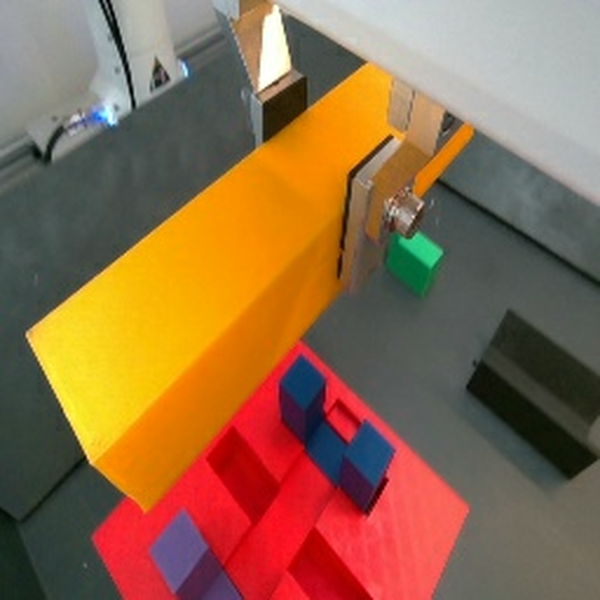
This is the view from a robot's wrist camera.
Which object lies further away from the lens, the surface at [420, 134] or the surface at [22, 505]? surface at [22, 505]
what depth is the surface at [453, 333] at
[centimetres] 46.6
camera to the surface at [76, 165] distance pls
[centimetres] 38.2
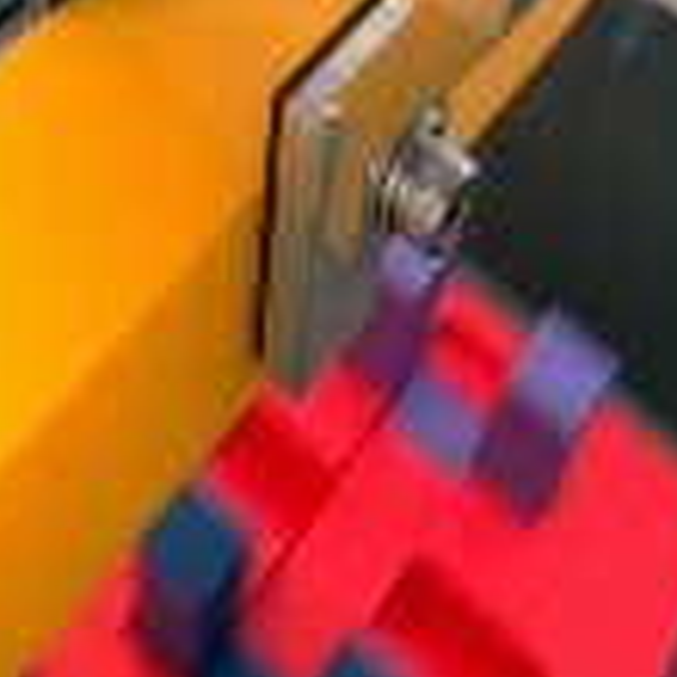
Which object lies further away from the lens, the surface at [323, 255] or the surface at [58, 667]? surface at [58, 667]
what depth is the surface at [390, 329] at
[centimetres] 40.6
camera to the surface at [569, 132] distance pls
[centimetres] 48.0
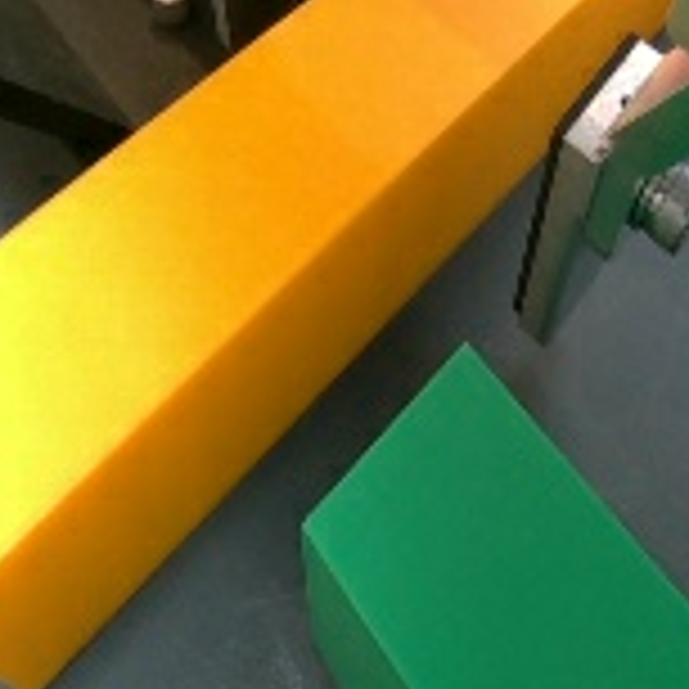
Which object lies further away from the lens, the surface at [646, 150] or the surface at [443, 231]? surface at [443, 231]
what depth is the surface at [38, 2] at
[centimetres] 18.3
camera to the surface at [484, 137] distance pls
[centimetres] 13.9
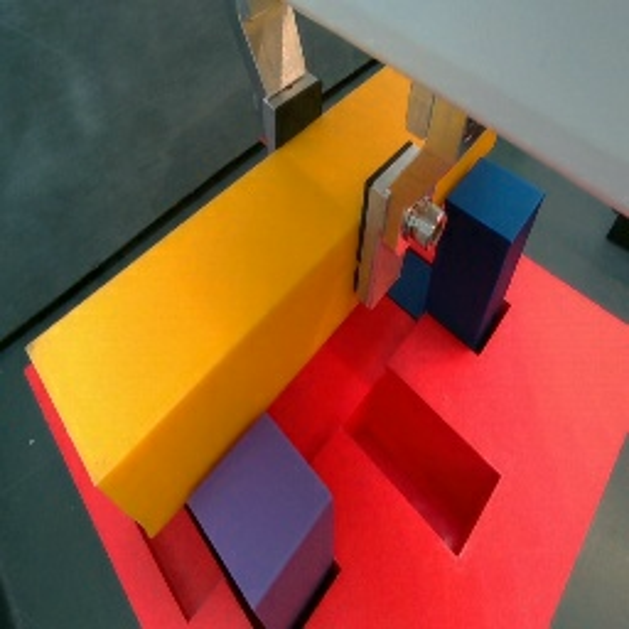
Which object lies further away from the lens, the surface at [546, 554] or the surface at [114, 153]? surface at [114, 153]
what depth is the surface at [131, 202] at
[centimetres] 31.4
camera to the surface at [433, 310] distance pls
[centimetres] 20.0
